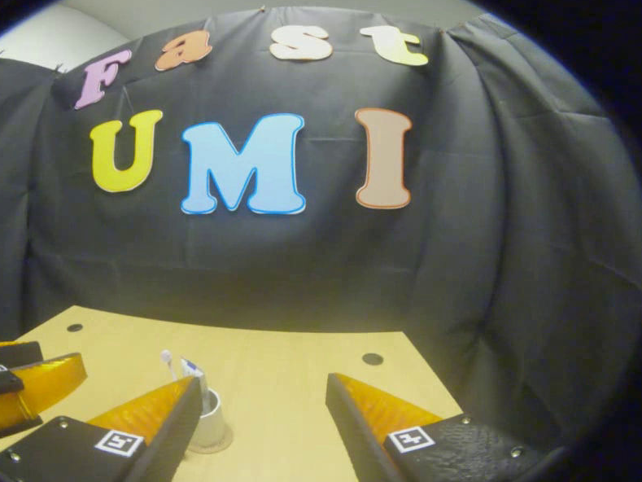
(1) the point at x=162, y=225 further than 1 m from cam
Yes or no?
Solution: no
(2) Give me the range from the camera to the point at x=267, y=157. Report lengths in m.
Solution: roughly 0.610 m
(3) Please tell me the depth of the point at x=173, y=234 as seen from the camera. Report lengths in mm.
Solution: roughly 637 mm
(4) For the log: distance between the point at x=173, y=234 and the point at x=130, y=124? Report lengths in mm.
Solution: roughly 440 mm
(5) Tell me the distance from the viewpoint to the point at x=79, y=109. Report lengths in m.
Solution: roughly 0.538 m
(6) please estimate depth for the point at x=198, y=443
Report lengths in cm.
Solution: roughly 22.3 cm
